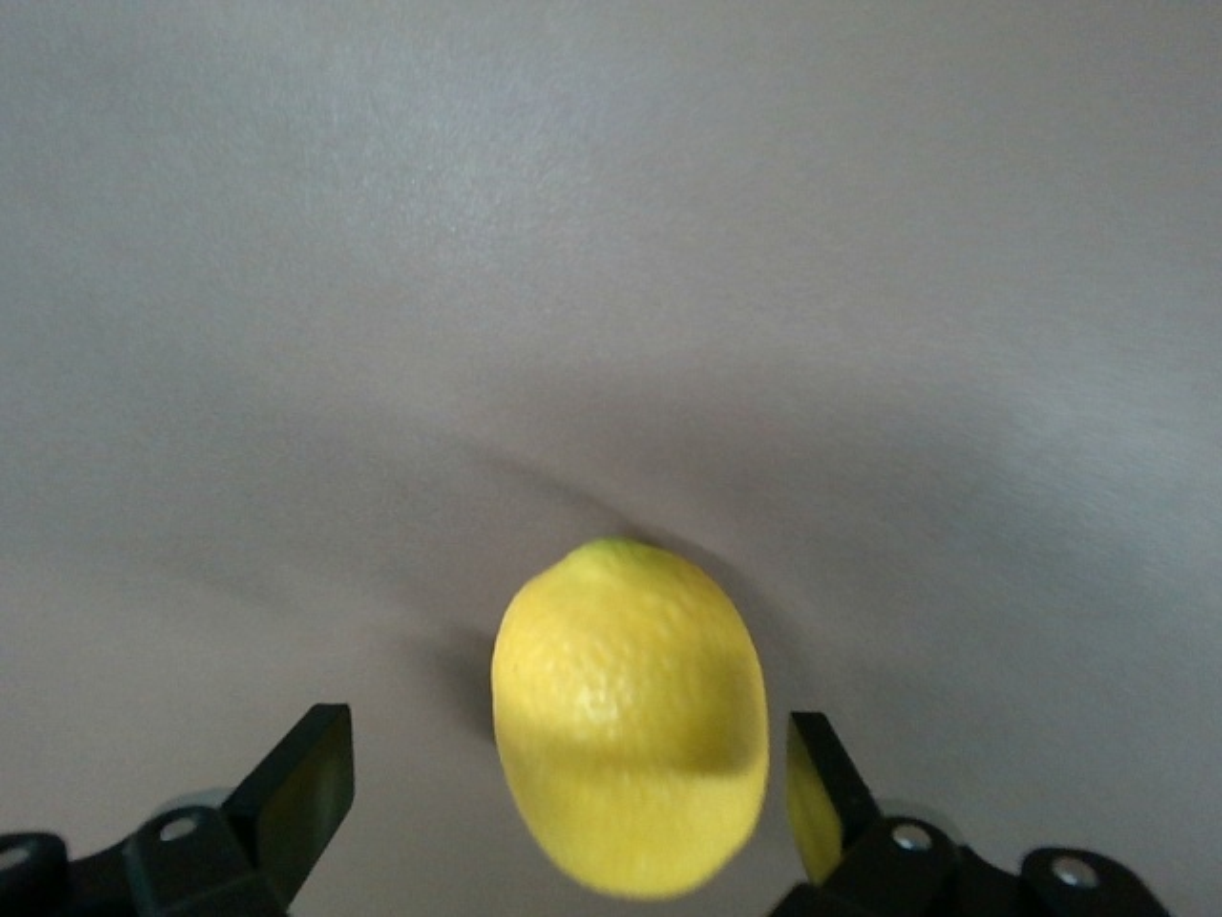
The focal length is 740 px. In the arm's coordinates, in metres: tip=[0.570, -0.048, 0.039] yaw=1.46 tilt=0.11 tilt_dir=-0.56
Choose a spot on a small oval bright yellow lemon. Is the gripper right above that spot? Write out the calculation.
Small oval bright yellow lemon: pixel (631, 709)
Where the gripper would land: (570, 746)
Gap right in the image ≈ 0.014 m
Gap up in the image ≈ 0.020 m
Image right, in the arm's axes = (cos(yaw), sin(yaw)) = (cos(1.46), sin(1.46)) = (0.111, 0.994)
Image up, in the arm's axes = (-sin(yaw), cos(yaw)) = (-0.994, 0.111)
Move = gap right × image right + gap up × image up = 0.014 × (0.111, 0.994) + 0.020 × (-0.994, 0.111) = (-0.018, 0.016) m
New position = tip + move = (0.570, -0.048) + (-0.018, 0.016) = (0.552, -0.032) m
Distance to move = √((-0.018)² + 0.016²) = 0.024 m
Lined up (within 0.02 m)? 0.024 ≥ 0.02, so no
